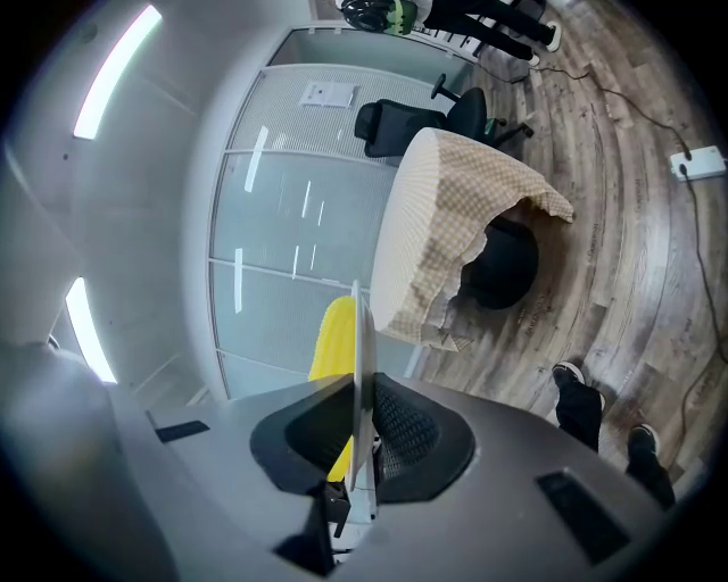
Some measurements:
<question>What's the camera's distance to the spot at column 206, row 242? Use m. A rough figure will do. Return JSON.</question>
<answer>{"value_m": 1.3}</answer>
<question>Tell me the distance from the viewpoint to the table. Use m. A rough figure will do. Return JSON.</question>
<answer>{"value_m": 0.4}</answer>
